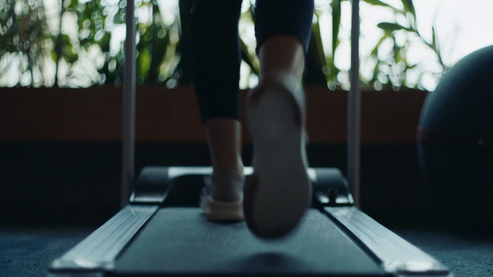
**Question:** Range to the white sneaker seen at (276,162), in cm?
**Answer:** 98.3

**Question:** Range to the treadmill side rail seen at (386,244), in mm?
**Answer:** 1153

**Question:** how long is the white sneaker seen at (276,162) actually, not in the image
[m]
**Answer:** 0.234

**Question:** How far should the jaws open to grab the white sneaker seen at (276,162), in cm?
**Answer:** 8.3

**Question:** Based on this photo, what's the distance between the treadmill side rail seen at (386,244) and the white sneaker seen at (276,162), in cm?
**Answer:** 31.1

